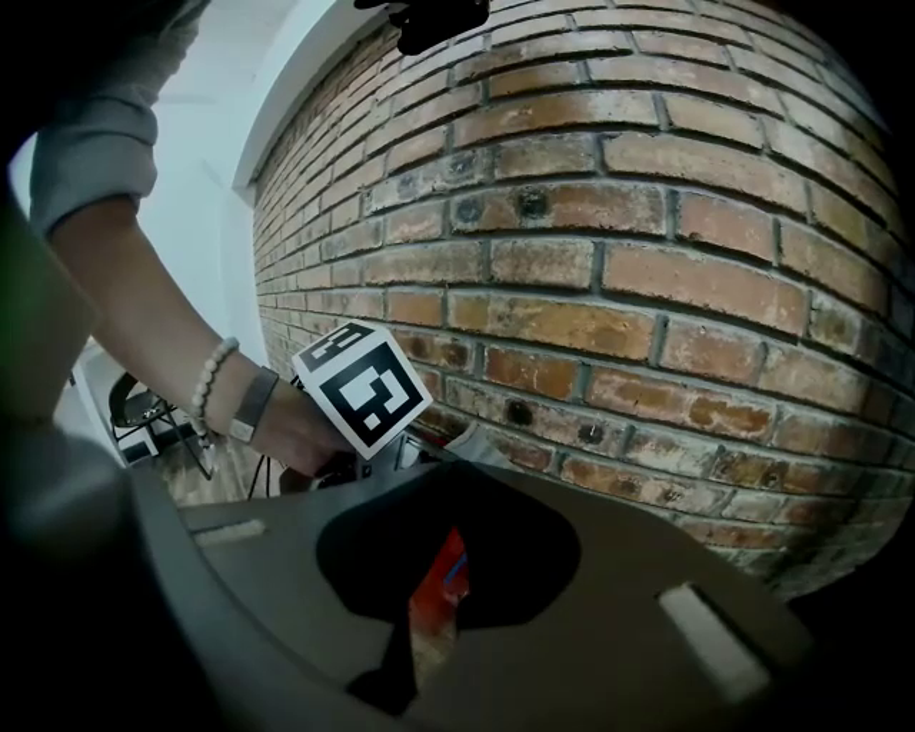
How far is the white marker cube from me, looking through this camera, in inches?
5.0 inches.

